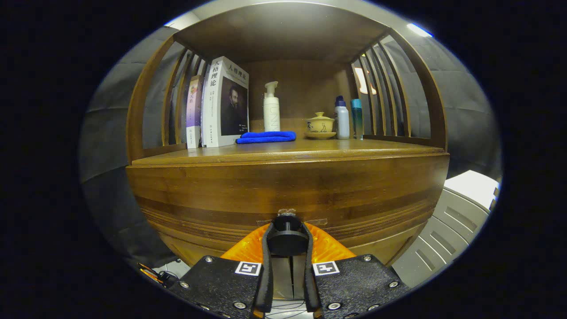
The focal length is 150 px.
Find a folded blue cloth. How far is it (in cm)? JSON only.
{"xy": [266, 137], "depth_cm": 32.4}
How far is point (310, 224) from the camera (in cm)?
13.6
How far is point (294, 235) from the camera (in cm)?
10.7
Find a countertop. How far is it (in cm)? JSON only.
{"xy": [288, 153], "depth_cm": 13.5}
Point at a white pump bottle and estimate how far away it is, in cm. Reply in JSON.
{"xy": [271, 108], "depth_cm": 34.8}
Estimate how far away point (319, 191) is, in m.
0.137
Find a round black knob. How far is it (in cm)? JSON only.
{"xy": [287, 239], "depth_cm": 10.8}
